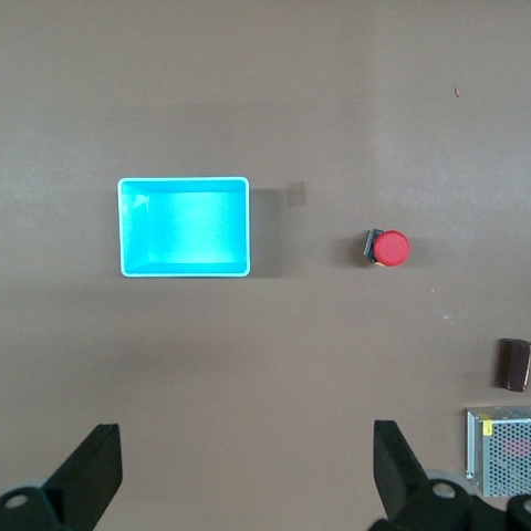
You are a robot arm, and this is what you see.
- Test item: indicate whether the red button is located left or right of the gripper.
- right
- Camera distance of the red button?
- 462 millimeters
